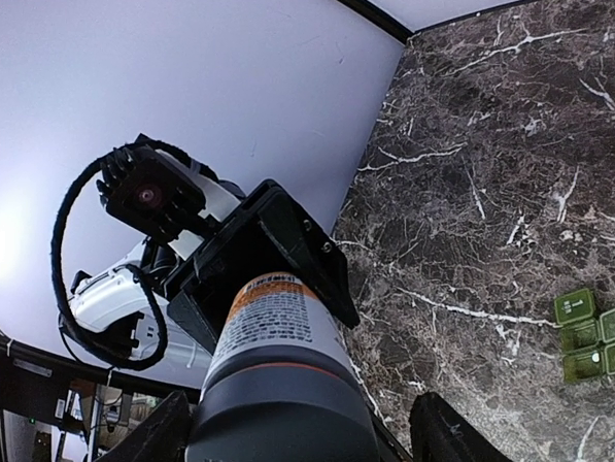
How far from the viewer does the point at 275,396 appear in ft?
0.240

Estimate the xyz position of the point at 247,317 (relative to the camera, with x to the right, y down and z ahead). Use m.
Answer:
(-0.021, 0.031, 0.123)

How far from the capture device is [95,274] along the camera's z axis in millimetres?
629

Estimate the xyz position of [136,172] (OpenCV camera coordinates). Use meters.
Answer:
(-0.077, -0.026, 0.145)

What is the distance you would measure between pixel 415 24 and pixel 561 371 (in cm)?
74.8

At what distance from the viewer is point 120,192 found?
145mm

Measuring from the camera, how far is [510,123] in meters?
0.419

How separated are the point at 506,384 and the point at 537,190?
227mm

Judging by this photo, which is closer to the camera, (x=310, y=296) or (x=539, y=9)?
(x=310, y=296)

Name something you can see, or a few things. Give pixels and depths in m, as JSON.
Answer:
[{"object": "dark grey round plastic cap", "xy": [283, 408], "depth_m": 0.072}]

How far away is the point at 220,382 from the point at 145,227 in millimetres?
106

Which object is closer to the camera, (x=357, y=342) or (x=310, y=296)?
(x=310, y=296)

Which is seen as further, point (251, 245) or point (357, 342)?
point (357, 342)

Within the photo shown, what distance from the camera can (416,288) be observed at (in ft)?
1.621

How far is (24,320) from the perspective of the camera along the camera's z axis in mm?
584

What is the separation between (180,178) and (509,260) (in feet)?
1.217

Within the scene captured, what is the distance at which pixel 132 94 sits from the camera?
593 mm

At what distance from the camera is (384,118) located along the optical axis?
0.712m
